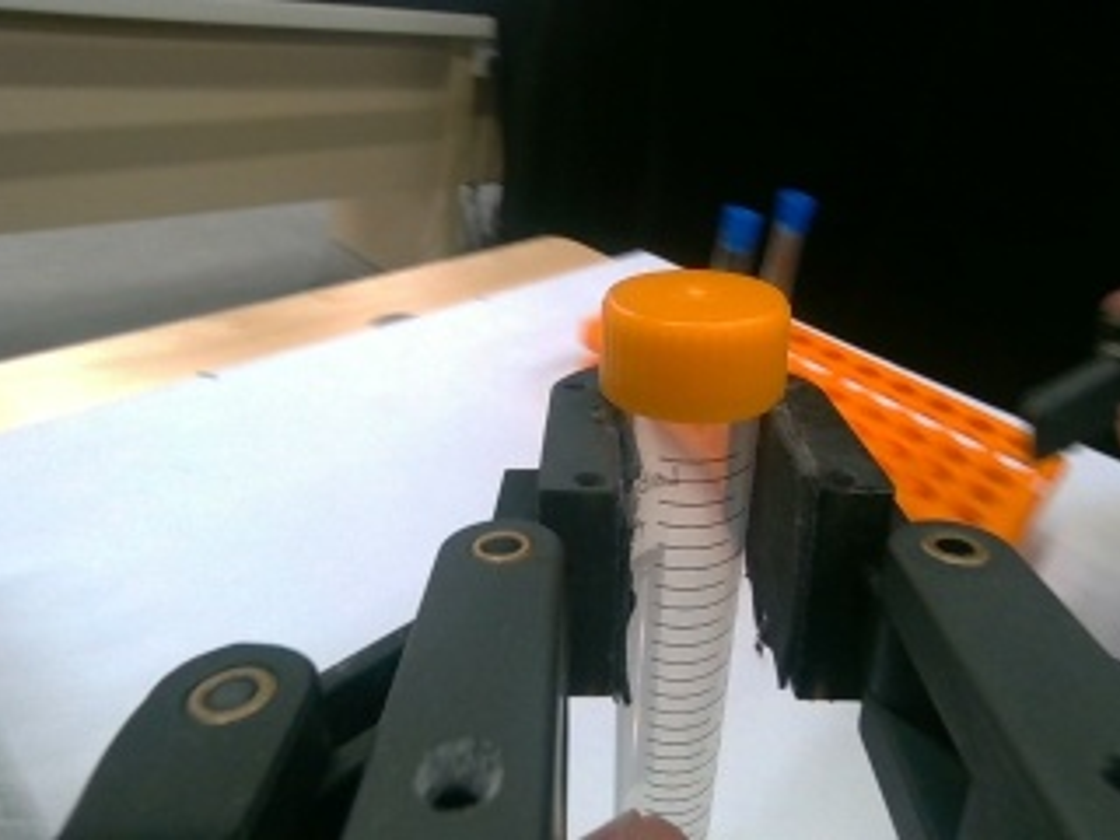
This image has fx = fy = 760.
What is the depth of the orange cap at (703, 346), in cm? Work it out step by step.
True size: about 2.2 cm
Endpoints: (603, 346), (785, 346)
Size in pixels = 785 - 603 = 182 px
Distance from the camera = focal length * true size / size in pixels = 760 * 2.2 / 182 = 9.2 cm
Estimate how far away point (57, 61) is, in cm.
123.5
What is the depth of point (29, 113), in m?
1.243
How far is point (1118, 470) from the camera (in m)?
0.478
